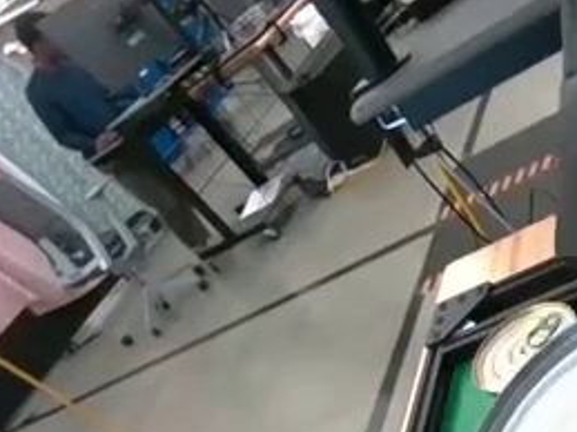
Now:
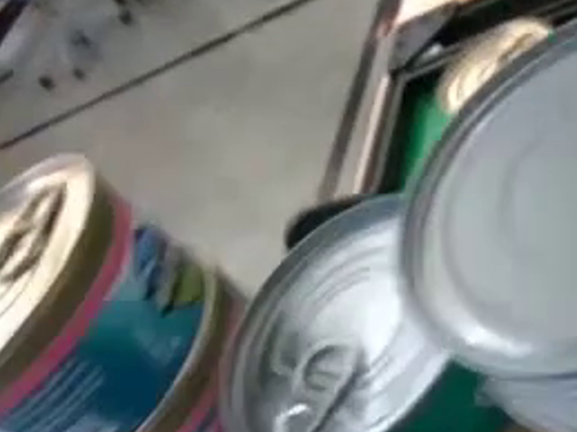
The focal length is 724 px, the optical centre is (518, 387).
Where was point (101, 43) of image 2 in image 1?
[179, 306]
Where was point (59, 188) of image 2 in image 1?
out of view
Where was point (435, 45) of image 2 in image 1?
[469, 321]
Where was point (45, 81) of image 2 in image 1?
[127, 339]
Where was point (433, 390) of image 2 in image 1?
out of view
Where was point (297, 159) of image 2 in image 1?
[343, 403]
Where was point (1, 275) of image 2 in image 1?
out of view
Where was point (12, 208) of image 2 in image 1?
out of view
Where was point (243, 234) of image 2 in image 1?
out of view
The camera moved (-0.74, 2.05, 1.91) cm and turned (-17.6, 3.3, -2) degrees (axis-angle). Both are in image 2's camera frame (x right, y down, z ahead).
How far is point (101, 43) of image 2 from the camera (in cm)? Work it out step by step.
In image 1: (179, 306)
Lens distortion: too large to triangulate
Estimated depth ≈ 365.8 cm
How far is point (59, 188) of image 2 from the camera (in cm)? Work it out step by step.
In image 1: out of view, so can't triangulate
Estimated depth ≈ 20.1 cm
